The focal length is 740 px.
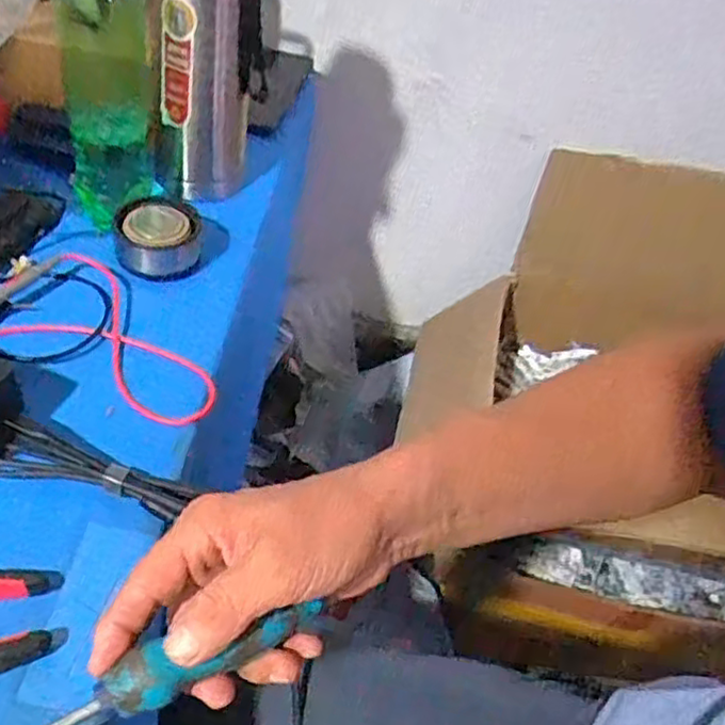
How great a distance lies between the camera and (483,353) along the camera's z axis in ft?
3.557

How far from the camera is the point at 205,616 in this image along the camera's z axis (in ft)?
0.922

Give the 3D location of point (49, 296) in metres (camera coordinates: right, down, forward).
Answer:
(-0.235, -0.046, 0.540)

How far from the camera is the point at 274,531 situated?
0.294 metres

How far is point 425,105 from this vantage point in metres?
0.993

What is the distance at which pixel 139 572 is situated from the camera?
293 millimetres

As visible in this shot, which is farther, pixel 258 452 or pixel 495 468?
pixel 258 452

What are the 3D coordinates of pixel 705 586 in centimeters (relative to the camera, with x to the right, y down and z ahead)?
(40.3, 27.7, 92.2)

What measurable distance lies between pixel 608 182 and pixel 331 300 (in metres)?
0.358

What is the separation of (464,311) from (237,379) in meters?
0.316

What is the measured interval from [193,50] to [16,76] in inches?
7.38

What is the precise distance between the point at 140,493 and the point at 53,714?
13.4cm

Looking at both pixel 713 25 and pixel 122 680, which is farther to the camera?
pixel 713 25

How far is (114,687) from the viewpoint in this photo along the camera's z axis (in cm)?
27.4

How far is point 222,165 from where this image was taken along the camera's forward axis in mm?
676

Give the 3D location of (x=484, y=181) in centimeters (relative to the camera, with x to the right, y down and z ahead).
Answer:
(14.2, -21.4, 102.6)

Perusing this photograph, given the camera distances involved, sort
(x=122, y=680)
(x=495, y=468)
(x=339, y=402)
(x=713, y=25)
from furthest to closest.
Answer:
(x=339, y=402) → (x=713, y=25) → (x=495, y=468) → (x=122, y=680)

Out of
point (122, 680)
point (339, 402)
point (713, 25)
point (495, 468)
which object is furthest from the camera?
point (339, 402)

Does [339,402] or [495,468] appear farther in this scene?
[339,402]

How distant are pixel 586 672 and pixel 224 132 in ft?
2.746

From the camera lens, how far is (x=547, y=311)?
42.35 inches

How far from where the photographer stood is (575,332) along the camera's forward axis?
1114 mm

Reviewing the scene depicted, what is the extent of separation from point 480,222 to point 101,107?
628mm
